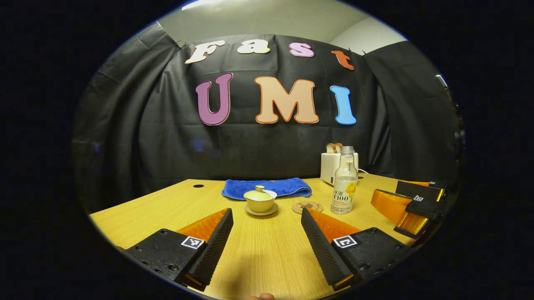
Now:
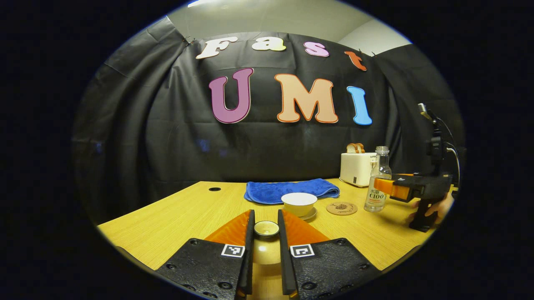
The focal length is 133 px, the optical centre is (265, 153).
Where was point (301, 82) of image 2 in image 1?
[281, 84]
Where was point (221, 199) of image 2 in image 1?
[201, 195]
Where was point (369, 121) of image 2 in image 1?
[352, 120]
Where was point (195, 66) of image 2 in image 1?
[184, 70]
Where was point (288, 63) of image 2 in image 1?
[270, 65]
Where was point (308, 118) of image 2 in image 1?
[286, 119]
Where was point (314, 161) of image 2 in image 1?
[293, 160]
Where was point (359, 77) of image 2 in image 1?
[345, 76]
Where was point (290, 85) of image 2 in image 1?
[270, 87]
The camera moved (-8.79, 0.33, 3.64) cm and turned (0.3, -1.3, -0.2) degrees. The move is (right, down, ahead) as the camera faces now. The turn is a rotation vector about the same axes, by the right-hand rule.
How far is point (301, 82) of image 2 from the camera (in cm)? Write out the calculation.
Same point in image 1: (281, 84)
Lens distortion: too large to triangulate
Depth ≈ 62.8 cm
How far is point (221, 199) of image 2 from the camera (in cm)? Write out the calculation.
Same point in image 1: (201, 195)
Lens distortion: too large to triangulate
Depth ≈ 41.6 cm
